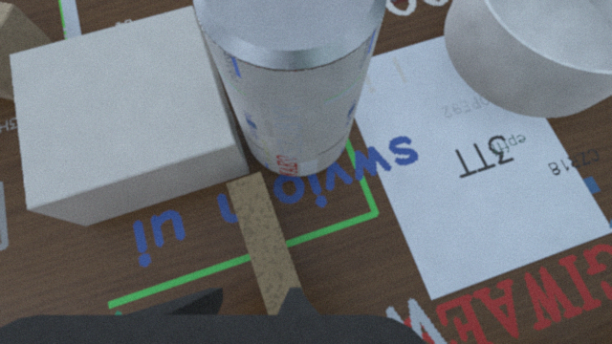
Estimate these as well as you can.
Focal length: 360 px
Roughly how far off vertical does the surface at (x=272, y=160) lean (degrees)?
0°
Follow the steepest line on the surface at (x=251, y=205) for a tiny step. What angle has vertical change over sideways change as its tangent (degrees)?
0°
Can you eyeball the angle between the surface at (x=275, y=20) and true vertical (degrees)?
90°
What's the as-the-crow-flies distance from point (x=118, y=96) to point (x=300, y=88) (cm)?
12cm
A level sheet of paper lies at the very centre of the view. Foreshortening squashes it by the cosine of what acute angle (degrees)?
18°
